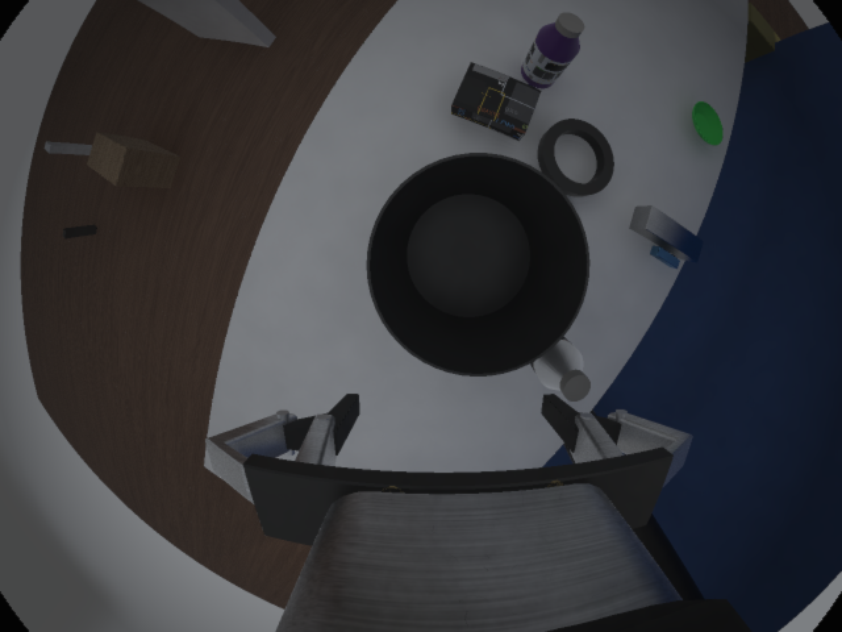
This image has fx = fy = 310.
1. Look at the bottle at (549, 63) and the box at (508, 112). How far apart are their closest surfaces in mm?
approximately 21 millimeters
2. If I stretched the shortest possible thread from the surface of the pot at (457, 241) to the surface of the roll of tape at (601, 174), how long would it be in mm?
approximately 62 millimeters
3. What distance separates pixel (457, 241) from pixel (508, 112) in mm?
approximately 185 millimeters
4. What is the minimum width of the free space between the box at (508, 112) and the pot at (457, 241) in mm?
approximately 83 millimeters
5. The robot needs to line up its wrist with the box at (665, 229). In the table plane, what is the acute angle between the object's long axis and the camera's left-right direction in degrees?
approximately 17 degrees
